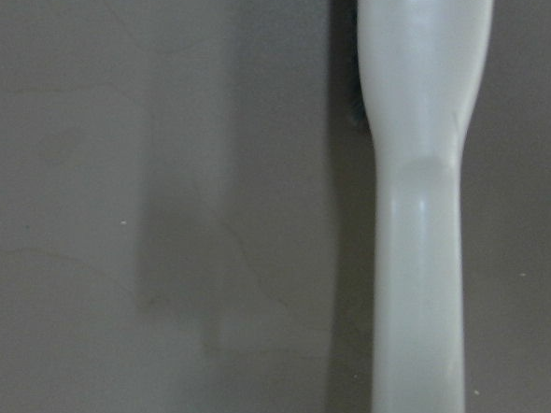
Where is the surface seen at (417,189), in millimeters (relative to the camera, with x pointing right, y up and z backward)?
(44, 5, -133)

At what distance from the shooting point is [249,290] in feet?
0.629

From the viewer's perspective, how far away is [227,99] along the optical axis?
0.595ft

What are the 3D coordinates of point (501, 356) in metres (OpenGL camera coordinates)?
(0.100, -0.067, -0.189)

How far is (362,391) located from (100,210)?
0.142 meters

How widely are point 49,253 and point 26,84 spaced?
74 millimetres

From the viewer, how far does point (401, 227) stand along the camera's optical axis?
5.24 inches

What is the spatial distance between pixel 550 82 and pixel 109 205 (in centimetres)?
19.2

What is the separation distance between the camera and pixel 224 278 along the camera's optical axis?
0.192 metres

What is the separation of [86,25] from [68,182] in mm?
66

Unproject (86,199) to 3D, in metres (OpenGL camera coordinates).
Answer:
(-0.083, 0.003, -0.191)

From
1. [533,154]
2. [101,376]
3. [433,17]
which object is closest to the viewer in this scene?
[433,17]

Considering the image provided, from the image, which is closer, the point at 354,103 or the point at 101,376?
the point at 354,103

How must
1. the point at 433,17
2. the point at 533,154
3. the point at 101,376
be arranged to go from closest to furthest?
the point at 433,17, the point at 533,154, the point at 101,376

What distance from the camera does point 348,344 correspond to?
0.192 metres

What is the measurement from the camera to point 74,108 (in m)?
0.186

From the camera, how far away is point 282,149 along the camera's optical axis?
7.20 inches

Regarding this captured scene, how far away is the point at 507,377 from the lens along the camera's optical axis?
0.190 m

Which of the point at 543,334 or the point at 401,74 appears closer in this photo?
the point at 401,74

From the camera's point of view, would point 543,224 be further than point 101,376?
No

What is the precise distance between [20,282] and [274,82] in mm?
145

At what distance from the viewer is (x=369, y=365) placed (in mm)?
193

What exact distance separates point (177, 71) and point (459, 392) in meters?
0.157
